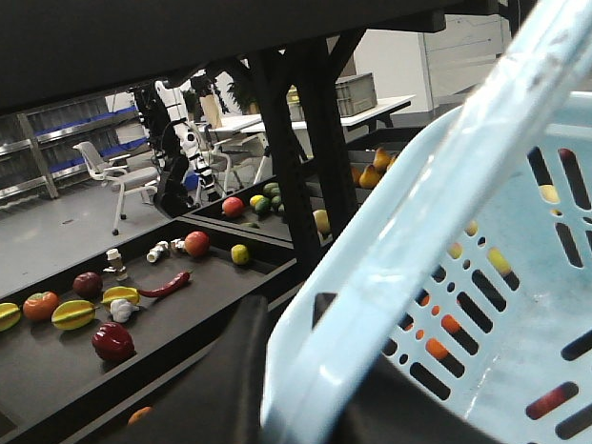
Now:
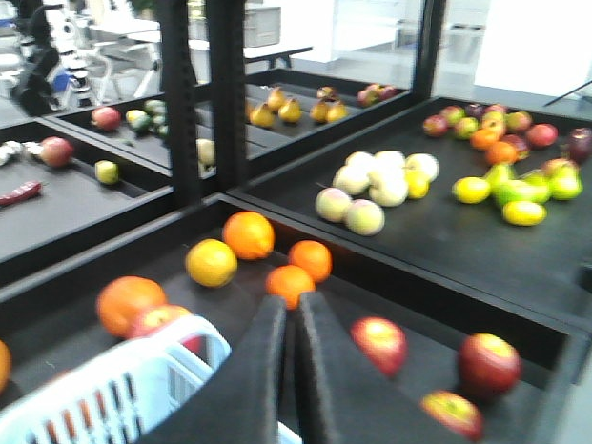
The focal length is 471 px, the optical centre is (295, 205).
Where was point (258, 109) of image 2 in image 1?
[364, 171]
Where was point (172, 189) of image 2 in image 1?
[295, 259]
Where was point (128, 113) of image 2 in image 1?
[251, 199]
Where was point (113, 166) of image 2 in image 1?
[244, 247]
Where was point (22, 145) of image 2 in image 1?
[169, 242]
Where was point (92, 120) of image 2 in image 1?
[222, 210]
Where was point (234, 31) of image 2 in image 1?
[329, 110]
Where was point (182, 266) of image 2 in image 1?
hidden
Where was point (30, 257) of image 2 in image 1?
[188, 337]
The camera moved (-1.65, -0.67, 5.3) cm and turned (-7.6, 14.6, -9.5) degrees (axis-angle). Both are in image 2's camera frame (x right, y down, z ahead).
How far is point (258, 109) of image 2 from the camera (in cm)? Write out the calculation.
Match in image 1: (364, 171)
Lens distortion: small
Corrected for the turn = (364, 171) rotated by (7.6, -14.6, 9.5) degrees = (254, 110)
Shift in x = 254 − 258 = -4 px, too small to triangulate
Estimated depth ≈ 160.3 cm
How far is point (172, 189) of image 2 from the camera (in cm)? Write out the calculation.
Match in image 1: (295, 259)
Lens distortion: small
Corrected for the turn = (295, 259) rotated by (7.6, -14.6, 9.5) degrees = (169, 186)
Shift in x = 169 − 172 = -3 px, too small to triangulate
Estimated depth ≈ 100.2 cm
